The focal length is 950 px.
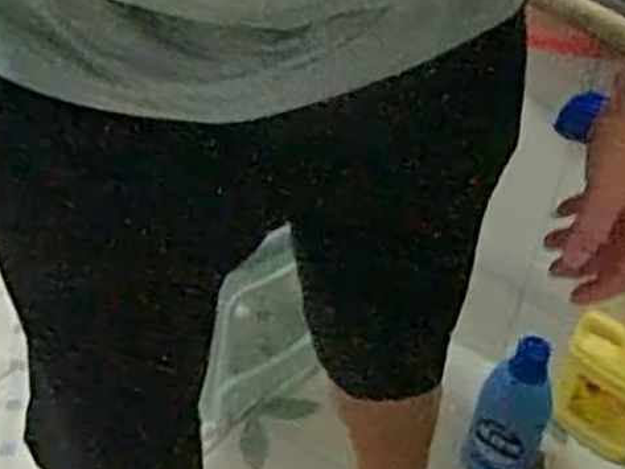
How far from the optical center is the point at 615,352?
3.906 feet

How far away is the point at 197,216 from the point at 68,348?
5.34 inches

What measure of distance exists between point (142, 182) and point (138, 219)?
0.028 meters

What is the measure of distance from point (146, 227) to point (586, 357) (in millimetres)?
722

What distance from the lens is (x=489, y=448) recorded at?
1208mm

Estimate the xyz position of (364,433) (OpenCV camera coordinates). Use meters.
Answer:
(0.057, 0.220, 1.053)

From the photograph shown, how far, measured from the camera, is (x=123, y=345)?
2.368ft

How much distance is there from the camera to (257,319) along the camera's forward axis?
1.347 meters

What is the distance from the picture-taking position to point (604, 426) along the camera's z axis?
123.4 centimetres

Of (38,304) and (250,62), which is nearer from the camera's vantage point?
(250,62)

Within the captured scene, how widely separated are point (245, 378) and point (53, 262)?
25.33 inches

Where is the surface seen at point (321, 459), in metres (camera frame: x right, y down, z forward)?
(0.012, 0.285, 1.215)

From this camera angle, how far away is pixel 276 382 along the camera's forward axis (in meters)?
1.285

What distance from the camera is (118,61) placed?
498 millimetres

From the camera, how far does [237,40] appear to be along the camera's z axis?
19.74 inches

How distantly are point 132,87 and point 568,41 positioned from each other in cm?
58.6

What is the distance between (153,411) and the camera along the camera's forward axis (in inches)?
28.95

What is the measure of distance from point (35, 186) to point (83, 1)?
0.633 feet

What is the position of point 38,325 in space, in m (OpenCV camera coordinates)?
(-0.195, 0.065, 0.685)

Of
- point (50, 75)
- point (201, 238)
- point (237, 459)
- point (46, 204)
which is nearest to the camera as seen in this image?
point (50, 75)

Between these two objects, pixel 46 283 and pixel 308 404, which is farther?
pixel 308 404

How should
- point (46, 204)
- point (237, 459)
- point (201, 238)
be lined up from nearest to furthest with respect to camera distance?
point (46, 204) → point (201, 238) → point (237, 459)

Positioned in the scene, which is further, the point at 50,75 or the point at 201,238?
the point at 201,238
